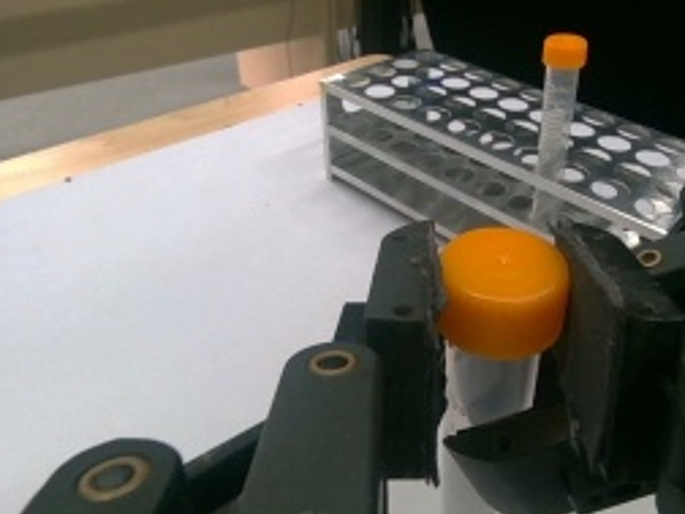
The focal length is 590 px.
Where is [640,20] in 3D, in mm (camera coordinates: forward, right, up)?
(988, 531, 425)

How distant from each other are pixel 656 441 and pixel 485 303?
3.2cm

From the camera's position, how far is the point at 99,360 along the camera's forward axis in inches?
11.78

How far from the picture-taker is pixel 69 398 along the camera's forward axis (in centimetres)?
28.1

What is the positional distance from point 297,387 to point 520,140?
0.279m

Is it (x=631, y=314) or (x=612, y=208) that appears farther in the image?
(x=612, y=208)

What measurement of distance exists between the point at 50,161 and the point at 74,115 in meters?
1.844

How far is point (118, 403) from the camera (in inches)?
10.87

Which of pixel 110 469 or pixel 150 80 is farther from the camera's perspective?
pixel 150 80

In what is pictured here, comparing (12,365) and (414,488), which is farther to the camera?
(12,365)

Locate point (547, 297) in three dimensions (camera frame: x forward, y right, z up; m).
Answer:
(0.091, 0.033, -0.007)

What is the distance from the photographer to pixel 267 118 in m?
0.517

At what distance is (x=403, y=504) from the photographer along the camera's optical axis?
227mm

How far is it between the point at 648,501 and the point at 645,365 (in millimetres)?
189

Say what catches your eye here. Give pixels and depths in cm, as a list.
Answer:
- orange cap (506, 295): 9.1 cm

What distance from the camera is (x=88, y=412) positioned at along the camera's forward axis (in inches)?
10.76

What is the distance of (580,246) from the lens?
3.66 inches

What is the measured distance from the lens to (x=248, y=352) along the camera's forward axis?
0.979 ft
